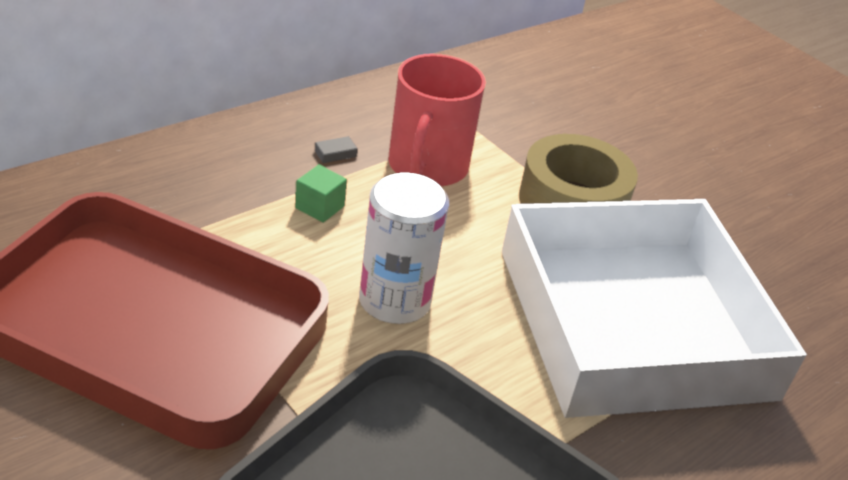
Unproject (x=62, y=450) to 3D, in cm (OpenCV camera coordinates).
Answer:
(-26.7, 15.6, 72.7)

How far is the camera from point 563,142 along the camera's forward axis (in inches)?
40.69

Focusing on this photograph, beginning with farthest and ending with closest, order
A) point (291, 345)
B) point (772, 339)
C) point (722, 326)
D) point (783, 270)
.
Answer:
point (783, 270)
point (722, 326)
point (772, 339)
point (291, 345)

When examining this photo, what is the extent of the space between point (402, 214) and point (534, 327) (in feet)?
0.567

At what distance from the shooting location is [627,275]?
951 mm

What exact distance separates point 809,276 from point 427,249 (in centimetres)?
42.6

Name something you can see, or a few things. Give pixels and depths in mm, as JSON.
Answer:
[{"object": "block", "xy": [336, 149], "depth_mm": 1039}]

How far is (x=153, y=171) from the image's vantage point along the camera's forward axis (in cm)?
99.3

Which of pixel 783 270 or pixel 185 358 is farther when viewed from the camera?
pixel 783 270

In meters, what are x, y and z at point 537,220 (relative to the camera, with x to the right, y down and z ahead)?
(0.108, -0.019, 0.937)

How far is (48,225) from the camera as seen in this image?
86.7 cm

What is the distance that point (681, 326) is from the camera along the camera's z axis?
90.5 centimetres

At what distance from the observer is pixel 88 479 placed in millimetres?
711

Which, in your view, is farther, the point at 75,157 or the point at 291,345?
the point at 75,157

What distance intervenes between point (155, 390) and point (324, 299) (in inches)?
6.12

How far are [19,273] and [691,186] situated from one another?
2.276ft

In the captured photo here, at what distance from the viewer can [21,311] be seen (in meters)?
0.820

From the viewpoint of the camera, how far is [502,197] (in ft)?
3.371
